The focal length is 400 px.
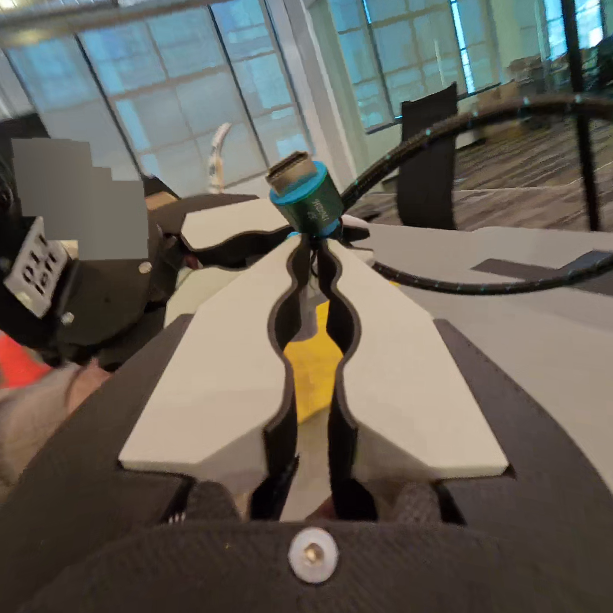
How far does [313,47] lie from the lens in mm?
4585

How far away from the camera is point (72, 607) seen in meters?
0.048

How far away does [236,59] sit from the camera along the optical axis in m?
4.747

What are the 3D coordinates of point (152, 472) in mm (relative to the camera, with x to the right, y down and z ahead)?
(-24, 26, 65)

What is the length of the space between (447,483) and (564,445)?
2.3 cm

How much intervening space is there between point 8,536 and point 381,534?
0.050 m

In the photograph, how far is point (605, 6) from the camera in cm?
443.8

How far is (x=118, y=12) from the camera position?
12.427 ft

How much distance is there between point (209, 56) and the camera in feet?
15.153

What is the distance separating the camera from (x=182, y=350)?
0.086 meters

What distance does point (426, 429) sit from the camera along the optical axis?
7.1 centimetres

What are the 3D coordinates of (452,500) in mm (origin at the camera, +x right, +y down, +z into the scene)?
(22, 28, 61)

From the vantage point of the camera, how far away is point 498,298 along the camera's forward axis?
1.832 ft

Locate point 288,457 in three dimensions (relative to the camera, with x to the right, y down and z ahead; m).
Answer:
(-0.003, 0.029, 0.082)
